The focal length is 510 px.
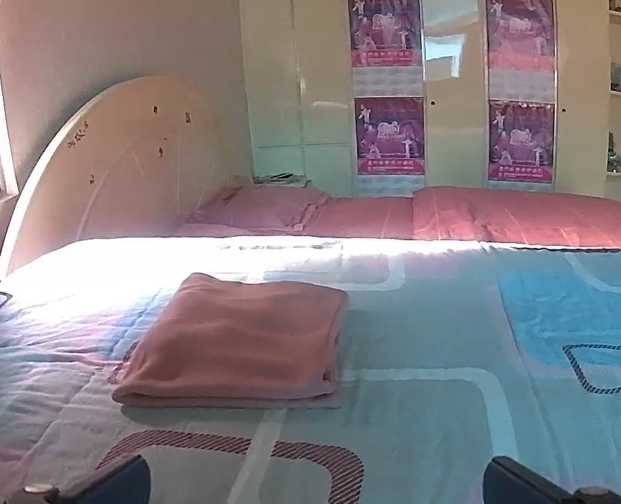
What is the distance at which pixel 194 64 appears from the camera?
2.170 meters

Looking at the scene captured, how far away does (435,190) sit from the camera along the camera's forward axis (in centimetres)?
219.6

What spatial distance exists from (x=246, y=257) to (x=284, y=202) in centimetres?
133.8

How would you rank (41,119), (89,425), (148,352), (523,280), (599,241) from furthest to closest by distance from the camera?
1. (599,241)
2. (41,119)
3. (523,280)
4. (148,352)
5. (89,425)

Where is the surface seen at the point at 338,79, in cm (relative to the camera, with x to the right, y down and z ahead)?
(14.7, -94.5, 270.0)

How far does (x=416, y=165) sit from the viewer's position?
2.788 metres

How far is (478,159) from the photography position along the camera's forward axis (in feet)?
8.959

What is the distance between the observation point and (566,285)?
0.734m

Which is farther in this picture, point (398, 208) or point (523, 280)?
point (398, 208)

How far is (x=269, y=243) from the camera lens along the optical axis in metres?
0.967

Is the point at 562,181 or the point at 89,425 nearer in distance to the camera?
the point at 89,425

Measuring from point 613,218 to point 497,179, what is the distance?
3.261 ft

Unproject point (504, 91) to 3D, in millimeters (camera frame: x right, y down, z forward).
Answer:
(1037, -912, 2591)

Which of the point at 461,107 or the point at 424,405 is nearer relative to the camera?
the point at 424,405

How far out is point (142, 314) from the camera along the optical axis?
2.379 ft

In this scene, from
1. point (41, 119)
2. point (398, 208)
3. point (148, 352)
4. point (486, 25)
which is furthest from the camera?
point (486, 25)

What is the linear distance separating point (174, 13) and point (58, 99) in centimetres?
86.4

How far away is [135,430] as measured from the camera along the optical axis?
0.479 metres

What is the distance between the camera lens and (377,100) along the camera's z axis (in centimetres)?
271.4

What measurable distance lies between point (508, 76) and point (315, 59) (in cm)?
103.8

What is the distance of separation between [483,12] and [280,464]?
105.81 inches

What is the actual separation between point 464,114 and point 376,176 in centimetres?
60.0

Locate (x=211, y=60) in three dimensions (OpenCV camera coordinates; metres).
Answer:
(-0.466, -0.935, 2.337)
